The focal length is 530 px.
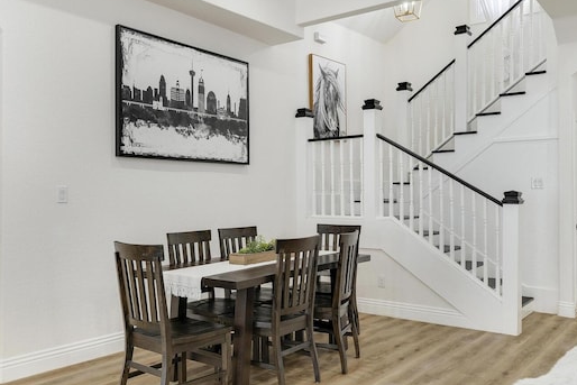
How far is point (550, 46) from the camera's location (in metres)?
5.60

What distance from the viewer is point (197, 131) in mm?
4785

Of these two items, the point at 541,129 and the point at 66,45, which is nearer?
the point at 66,45

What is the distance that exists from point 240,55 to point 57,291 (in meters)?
2.90

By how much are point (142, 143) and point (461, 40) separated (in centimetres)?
417

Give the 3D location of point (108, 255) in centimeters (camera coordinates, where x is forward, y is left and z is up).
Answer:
(414, 142, -50)

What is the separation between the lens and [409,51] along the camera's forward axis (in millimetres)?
7959

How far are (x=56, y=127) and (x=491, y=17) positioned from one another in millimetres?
6130

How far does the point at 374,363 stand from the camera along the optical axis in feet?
12.6

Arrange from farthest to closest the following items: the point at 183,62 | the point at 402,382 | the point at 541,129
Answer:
the point at 541,129
the point at 183,62
the point at 402,382

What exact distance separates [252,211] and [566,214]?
3.17 meters

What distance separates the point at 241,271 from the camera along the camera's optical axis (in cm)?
332

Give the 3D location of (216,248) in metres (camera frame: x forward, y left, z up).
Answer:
(5.08, 0.70, -0.54)

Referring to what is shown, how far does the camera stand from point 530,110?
5619mm

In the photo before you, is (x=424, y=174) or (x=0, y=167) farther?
(x=424, y=174)

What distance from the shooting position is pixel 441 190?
16.8 feet

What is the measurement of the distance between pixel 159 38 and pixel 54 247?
1.93 m

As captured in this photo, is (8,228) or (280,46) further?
(280,46)

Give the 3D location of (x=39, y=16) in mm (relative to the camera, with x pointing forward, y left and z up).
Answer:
(3723, 1759, 1246)

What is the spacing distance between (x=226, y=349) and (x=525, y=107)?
4.28 meters

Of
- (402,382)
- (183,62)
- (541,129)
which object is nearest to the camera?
(402,382)

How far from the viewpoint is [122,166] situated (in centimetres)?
425

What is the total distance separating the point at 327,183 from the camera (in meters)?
6.26
